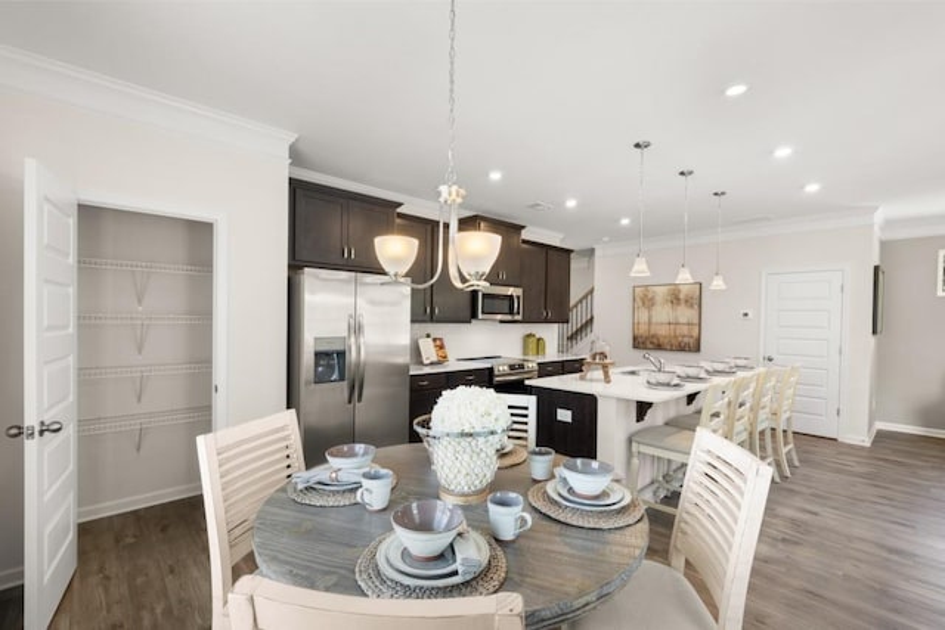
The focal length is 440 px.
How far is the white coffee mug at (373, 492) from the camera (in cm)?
138.2
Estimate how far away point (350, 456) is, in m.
1.678
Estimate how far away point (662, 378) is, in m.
3.371
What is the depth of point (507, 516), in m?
1.202
